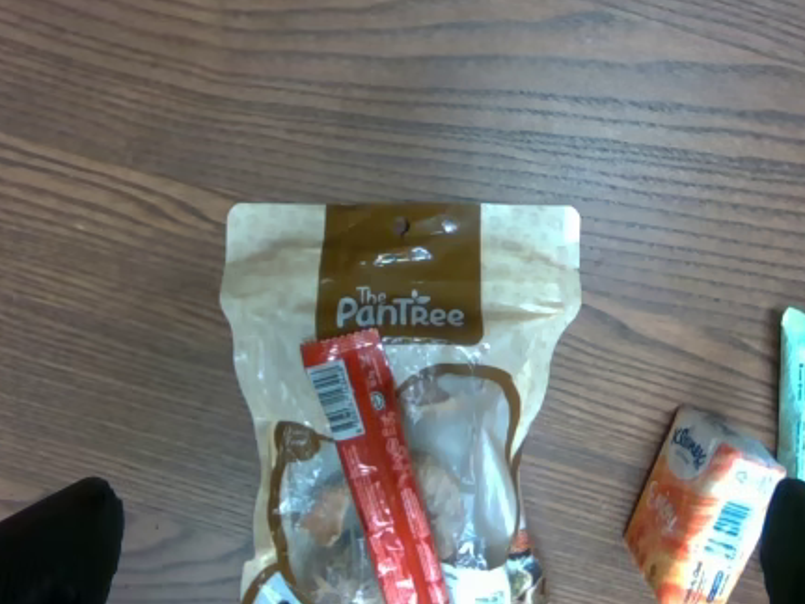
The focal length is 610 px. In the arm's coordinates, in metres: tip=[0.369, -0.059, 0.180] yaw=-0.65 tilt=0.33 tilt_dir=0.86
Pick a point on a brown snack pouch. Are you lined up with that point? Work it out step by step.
Brown snack pouch: at (392, 317)
Spot straight below the gripper: (423, 330)
Error right in the image ~ -0.012 m
Error up in the image ~ 0.005 m
Image right, in the arm's axes = (cos(yaw), sin(yaw)) = (cos(-0.65), sin(-0.65)) = (0.796, -0.605)
Image up, in the arm's axes = (-sin(yaw), cos(yaw)) = (0.605, 0.796)
Move = error right * image right + error up * image up = -0.012 * (0.796, -0.605) + 0.005 * (0.605, 0.796) = (-0.007, 0.011) m
New position = tip + move = (0.369, -0.059) + (-0.007, 0.011) = (0.362, -0.048) m
Distance to move = sqrt((-0.007)**2 + 0.011**2) = 0.013 m
Lined up (within 0.02 m)? 0.013 < 0.02, so yes
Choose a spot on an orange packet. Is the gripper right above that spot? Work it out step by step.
Orange packet: at (707, 511)
Spot straight below the gripper: (423, 330)
Error right in the image ~ 0.114 m
Error up in the image ~ -0.069 m
Image right, in the arm's axes = (cos(yaw), sin(yaw)) = (cos(-0.65), sin(-0.65)) = (0.796, -0.605)
Image up, in the arm's axes = (-sin(yaw), cos(yaw)) = (0.605, 0.796)
Move = error right * image right + error up * image up = 0.114 * (0.796, -0.605) + (-0.069) * (0.605, 0.796) = (0.049, -0.124) m
New position = tip + move = (0.369, -0.059) + (0.049, -0.124) = (0.418, -0.183) m
Distance to move = sqrt(0.049**2 + (-0.124)**2) = 0.133 m
Lined up (within 0.02 m)? 0.133 >= 0.02, so no
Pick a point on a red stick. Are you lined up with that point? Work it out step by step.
Red stick: at (375, 476)
Spot straight below the gripper: (423, 330)
Error right in the image ~ -0.019 m
Error up in the image ~ -0.061 m
Image right, in the arm's axes = (cos(yaw), sin(yaw)) = (cos(-0.65), sin(-0.65)) = (0.796, -0.605)
Image up, in the arm's axes = (-sin(yaw), cos(yaw)) = (0.605, 0.796)
Move = error right * image right + error up * image up = -0.019 * (0.796, -0.605) + (-0.061) * (0.605, 0.796) = (-0.052, -0.037) m
New position = tip + move = (0.369, -0.059) + (-0.052, -0.037) = (0.317, -0.096) m
Distance to move = sqrt((-0.052)**2 + (-0.037)**2) = 0.064 m
Lined up (within 0.02 m)? 0.064 >= 0.02, so no
